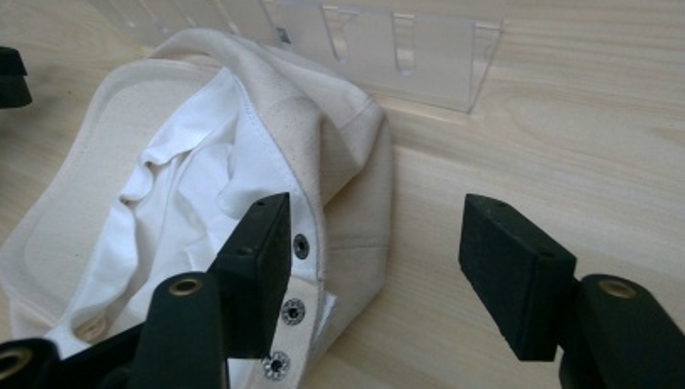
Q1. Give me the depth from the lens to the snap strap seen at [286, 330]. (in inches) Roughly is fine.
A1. 5 in

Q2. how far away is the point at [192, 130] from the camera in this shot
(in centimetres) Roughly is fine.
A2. 23 cm

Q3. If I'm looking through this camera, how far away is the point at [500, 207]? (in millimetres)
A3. 93 mm

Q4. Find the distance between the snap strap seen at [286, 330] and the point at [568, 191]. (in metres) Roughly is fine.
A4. 0.15 m

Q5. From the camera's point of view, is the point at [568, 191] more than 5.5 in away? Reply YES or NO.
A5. YES

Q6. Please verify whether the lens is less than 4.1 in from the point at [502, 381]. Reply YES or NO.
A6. NO

